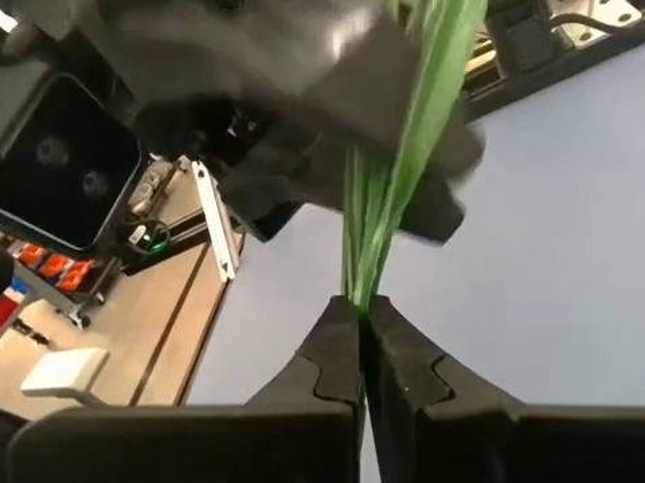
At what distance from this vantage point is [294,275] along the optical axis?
1.407ft

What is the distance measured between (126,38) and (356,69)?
1.84 inches

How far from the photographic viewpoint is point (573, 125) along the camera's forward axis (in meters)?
0.35

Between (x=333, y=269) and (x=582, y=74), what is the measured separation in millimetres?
284

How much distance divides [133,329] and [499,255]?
2.61 meters

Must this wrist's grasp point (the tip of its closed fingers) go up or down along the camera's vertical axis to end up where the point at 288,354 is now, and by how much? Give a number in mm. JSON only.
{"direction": "down", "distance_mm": 73}

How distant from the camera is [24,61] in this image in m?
0.11

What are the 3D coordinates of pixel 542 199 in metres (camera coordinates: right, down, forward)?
(0.159, -0.031, 0.314)

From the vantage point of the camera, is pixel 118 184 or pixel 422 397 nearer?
pixel 422 397

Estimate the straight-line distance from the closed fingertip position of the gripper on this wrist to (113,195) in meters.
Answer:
0.09

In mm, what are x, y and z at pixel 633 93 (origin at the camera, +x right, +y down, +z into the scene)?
(242, -115, 336)

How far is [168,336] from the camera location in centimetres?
223.8

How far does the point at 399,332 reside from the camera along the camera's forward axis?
0.08 m

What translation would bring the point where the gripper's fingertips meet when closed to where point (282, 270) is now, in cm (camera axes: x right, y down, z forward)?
(-5.1, 1.1, 33.9)

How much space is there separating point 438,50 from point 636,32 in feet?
1.30

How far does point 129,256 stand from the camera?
0.67 metres

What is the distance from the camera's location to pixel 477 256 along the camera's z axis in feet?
1.02

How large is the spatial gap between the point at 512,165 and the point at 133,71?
0.33m

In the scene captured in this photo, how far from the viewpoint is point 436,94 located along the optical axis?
85 mm

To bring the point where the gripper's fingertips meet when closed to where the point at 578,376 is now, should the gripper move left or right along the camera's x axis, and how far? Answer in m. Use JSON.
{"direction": "right", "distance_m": 0.118}

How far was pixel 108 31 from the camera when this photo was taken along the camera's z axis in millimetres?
86

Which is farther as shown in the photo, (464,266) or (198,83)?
(464,266)

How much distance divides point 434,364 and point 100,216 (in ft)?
0.37

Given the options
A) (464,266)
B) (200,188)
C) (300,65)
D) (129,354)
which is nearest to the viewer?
(300,65)

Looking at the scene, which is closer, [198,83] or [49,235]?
[198,83]

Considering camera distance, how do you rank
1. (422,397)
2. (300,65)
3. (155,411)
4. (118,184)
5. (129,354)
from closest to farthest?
(155,411), (422,397), (300,65), (118,184), (129,354)

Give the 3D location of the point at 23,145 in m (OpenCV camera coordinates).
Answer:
(-0.080, -0.026, 0.114)
